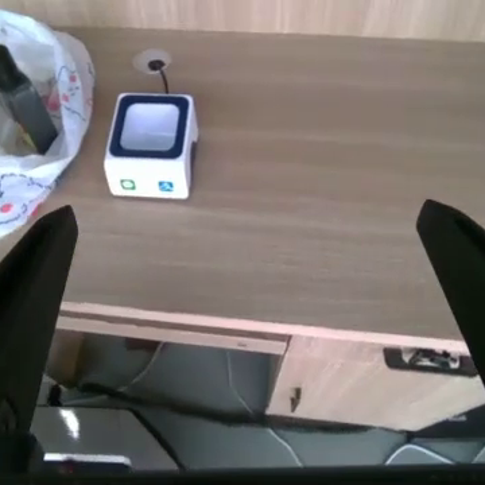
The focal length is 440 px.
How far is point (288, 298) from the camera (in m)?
0.46
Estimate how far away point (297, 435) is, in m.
1.04
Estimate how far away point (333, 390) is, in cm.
74.0
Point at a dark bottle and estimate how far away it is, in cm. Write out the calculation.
Pixel: (16, 93)
Edge pixels: (3, 104), (32, 85)
Size in pixels = √((32 − 3)² + (104 − 85)²) = 35 px
Physical size ≈ 4.1 cm
Distance from the camera = focal length × physical size / size in pixels = 440 × 4.1 / 35 = 51.5 cm
